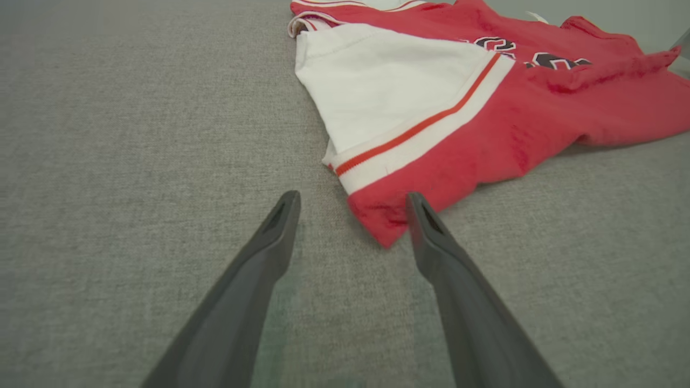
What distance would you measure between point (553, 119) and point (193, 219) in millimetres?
202

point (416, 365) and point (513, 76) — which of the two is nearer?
point (416, 365)

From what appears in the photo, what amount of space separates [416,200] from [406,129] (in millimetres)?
50

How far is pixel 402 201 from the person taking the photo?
0.11m

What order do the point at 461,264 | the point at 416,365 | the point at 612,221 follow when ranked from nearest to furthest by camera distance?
the point at 461,264
the point at 416,365
the point at 612,221

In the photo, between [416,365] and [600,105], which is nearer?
[416,365]

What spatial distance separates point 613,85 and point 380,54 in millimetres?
202

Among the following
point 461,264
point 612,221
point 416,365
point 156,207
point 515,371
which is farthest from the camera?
point 612,221

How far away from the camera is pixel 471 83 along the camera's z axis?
0.551ft

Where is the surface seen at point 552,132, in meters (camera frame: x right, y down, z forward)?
(0.122, -0.031, 0.150)

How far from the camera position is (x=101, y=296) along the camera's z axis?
0.09 metres

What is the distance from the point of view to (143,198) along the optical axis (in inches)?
4.57

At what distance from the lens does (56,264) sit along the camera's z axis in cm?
9.6

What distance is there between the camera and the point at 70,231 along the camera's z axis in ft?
0.34

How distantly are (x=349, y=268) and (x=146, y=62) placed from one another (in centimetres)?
19.5

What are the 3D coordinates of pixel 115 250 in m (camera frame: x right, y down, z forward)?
(-0.092, 0.027, 0.102)

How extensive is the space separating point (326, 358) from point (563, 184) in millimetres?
158

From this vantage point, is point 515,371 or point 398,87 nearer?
point 515,371

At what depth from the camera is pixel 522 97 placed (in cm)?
16.7

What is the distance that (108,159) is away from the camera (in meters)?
0.13

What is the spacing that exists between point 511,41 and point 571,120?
0.514ft

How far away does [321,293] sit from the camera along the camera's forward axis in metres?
0.10

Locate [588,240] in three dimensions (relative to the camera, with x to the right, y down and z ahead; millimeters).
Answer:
(125, 29, 130)
